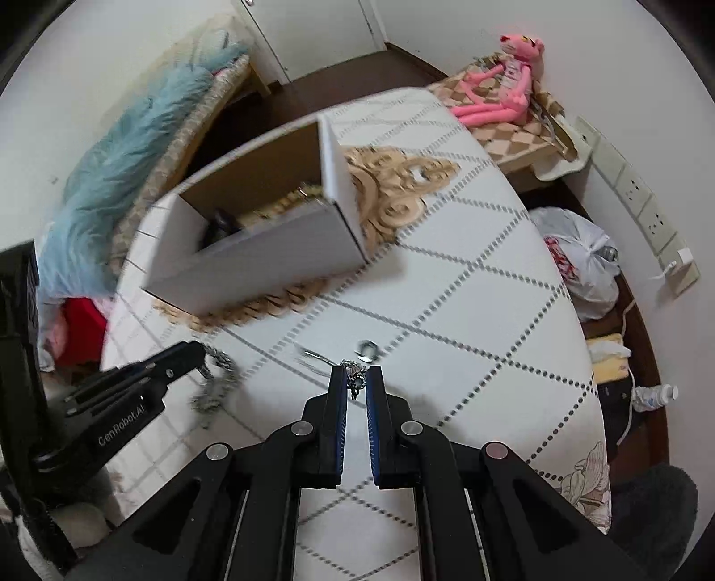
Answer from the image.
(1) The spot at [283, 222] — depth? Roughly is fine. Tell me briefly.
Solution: From the lens, the spot at [283, 222] is about 15 centimeters away.
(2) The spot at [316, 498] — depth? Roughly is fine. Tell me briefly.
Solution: From the lens, the spot at [316, 498] is about 15 centimeters away.
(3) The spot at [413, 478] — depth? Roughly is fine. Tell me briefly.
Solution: From the lens, the spot at [413, 478] is about 6 centimeters away.
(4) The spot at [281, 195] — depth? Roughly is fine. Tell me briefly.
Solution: From the lens, the spot at [281, 195] is about 26 centimeters away.
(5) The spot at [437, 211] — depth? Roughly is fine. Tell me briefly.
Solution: From the lens, the spot at [437, 211] is about 20 centimeters away.
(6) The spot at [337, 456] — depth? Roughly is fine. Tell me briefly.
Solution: From the lens, the spot at [337, 456] is about 7 centimeters away.
